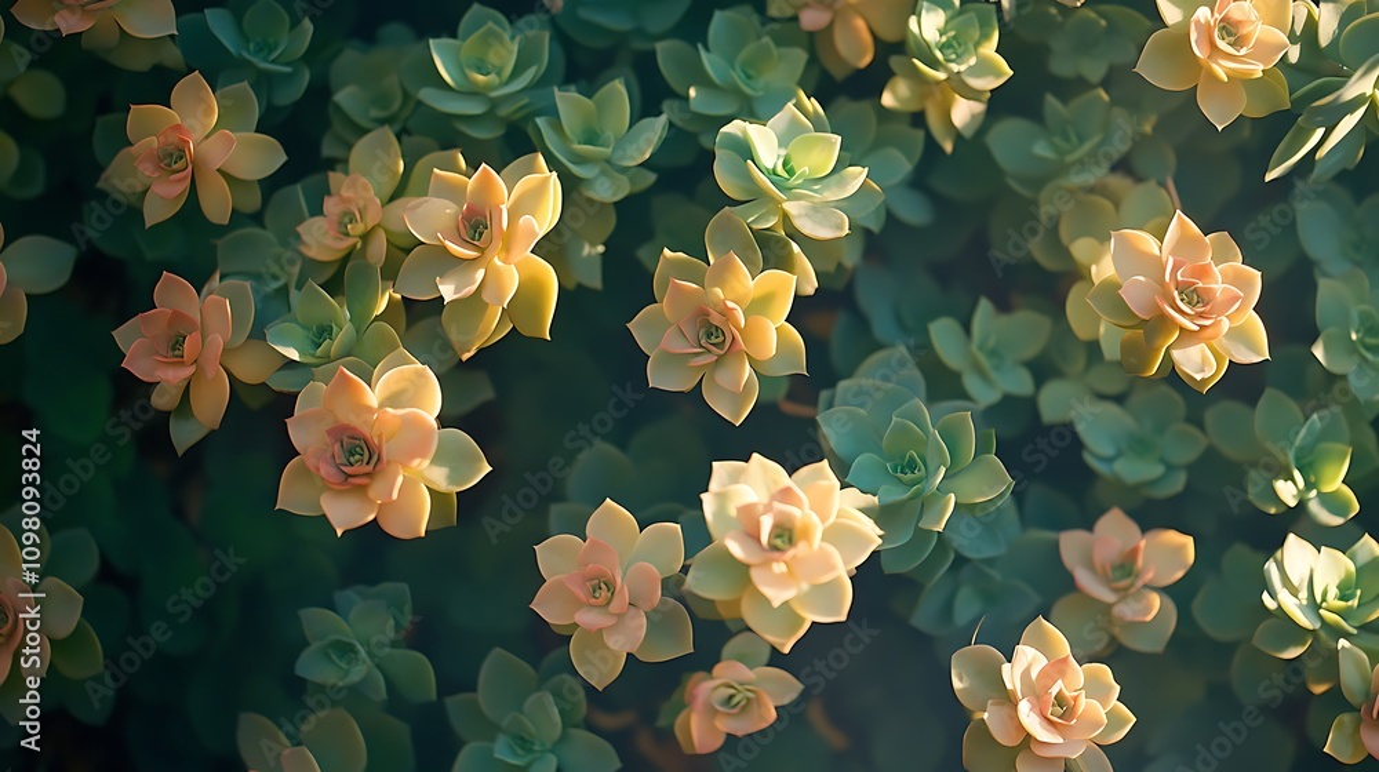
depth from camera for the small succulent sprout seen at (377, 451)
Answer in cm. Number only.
41.9
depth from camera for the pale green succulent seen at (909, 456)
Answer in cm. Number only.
44.4
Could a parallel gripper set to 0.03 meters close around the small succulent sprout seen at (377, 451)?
Nope.
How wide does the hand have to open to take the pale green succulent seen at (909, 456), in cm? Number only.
5.1
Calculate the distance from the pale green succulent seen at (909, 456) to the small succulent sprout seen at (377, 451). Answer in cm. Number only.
14.8
